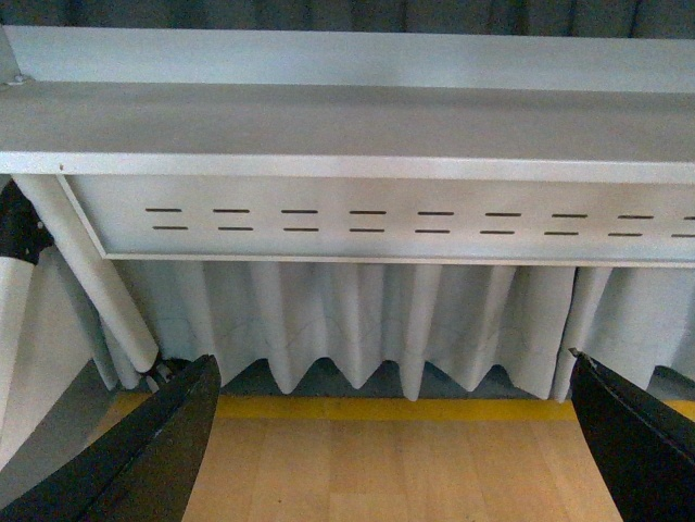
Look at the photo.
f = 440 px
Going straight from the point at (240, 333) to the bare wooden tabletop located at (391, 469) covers 35.5 cm.
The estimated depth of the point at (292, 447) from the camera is 73.5 cm.
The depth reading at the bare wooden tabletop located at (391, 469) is 71.1 cm.
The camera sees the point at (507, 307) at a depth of 77.3 cm.
